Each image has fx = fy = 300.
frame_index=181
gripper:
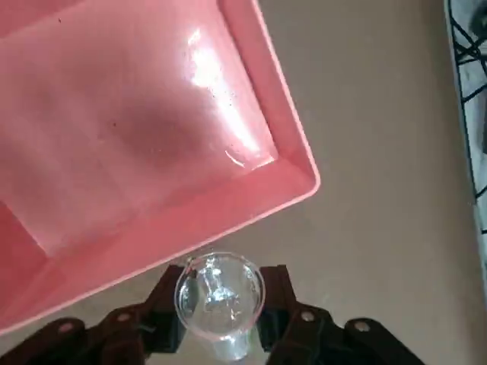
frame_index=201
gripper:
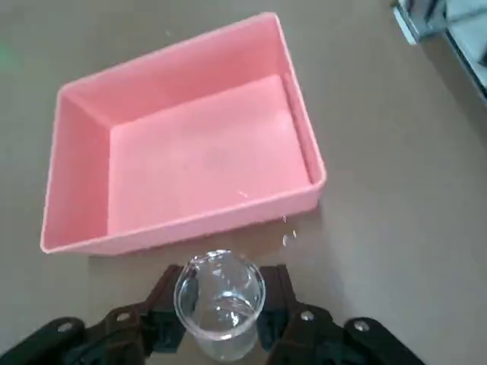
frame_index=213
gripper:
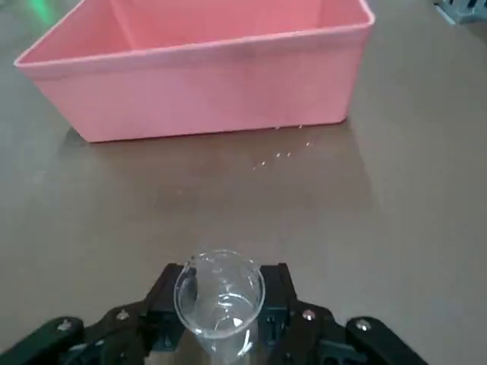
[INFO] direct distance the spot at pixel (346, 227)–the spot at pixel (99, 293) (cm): 20
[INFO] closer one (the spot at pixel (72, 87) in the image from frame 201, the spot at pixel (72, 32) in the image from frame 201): spot at pixel (72, 87) in the image from frame 201
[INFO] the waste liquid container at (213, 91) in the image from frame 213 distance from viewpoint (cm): 28
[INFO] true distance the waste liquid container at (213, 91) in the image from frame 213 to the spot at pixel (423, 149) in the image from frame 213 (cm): 20
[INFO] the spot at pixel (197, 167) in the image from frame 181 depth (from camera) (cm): 34
